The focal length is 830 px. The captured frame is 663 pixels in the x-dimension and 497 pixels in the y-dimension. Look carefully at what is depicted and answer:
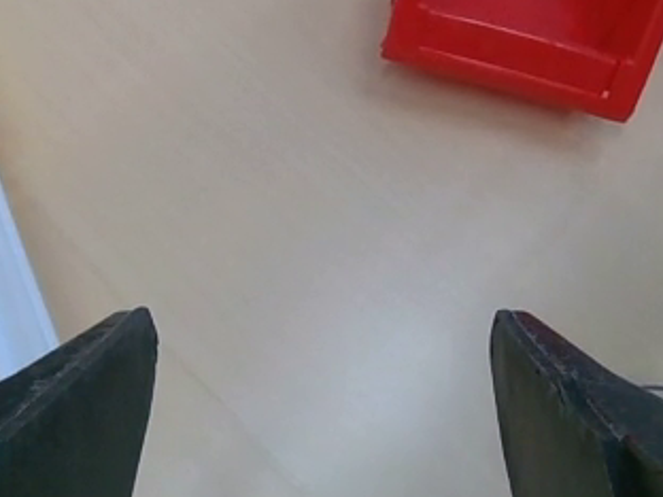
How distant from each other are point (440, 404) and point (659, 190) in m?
0.159

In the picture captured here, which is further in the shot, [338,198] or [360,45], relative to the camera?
[360,45]

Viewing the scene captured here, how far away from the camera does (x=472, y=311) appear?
14.20 inches

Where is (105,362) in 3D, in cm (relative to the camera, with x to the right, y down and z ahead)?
(-3.3, 1.7, 12.3)

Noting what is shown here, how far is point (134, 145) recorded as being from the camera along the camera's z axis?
37.3 cm

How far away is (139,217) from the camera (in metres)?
0.359

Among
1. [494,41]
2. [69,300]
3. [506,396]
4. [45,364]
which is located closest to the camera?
[45,364]

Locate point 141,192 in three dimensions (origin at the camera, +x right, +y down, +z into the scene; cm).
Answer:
(-8.3, -2.4, 36.4)

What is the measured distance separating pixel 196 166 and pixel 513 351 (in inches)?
10.36

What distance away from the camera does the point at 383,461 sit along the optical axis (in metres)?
0.329

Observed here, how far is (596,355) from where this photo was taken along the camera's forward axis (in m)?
0.360

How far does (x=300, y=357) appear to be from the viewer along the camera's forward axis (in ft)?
1.123

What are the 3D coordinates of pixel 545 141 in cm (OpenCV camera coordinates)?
(10.4, -5.2, 40.2)

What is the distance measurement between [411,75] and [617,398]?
32.7 cm

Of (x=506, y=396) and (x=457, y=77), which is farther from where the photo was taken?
(x=457, y=77)

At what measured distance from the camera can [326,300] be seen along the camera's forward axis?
13.93 inches

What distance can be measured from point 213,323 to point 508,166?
158 millimetres

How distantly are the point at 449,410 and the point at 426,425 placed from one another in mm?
12

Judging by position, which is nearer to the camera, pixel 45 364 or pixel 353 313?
pixel 45 364

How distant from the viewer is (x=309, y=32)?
41.1 cm

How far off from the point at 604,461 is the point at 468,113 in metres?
0.334

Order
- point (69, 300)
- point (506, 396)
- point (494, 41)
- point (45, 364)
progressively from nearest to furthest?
point (45, 364), point (506, 396), point (69, 300), point (494, 41)

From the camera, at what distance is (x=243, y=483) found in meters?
0.319
